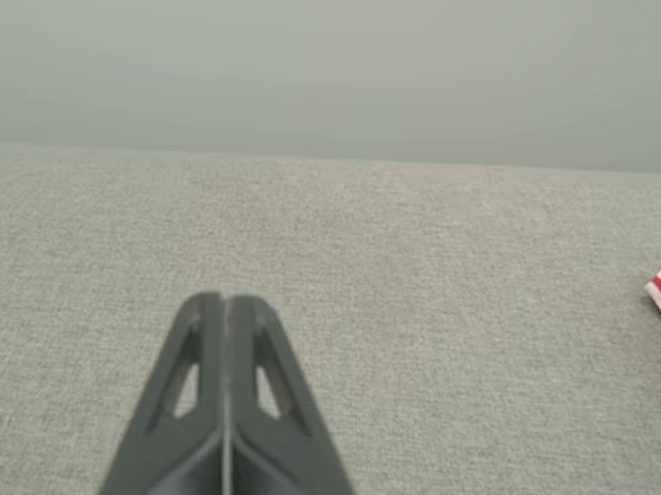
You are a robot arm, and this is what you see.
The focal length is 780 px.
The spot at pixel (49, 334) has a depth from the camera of 31.5 centimetres.
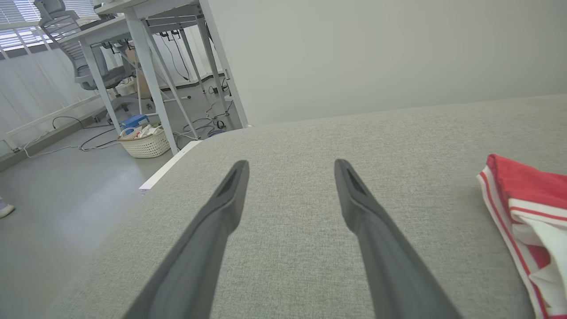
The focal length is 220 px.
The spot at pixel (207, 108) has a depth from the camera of 213.0 centimetres.
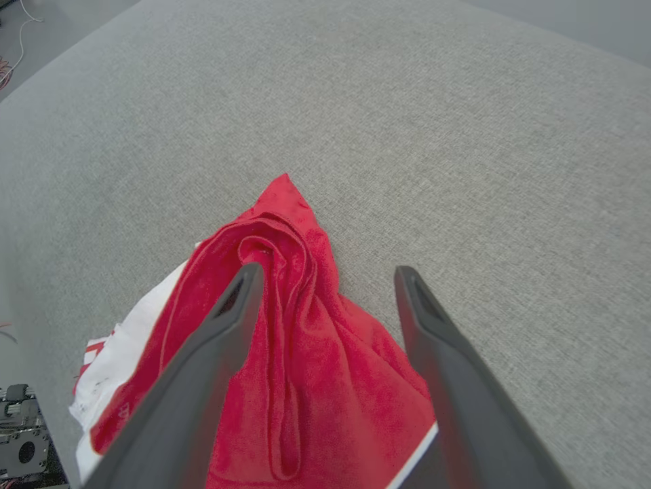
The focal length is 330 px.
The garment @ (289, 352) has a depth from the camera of 14.4 centimetres.
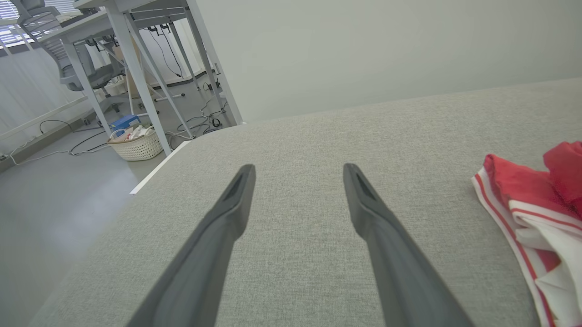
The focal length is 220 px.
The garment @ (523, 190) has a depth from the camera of 17.1 centimetres.
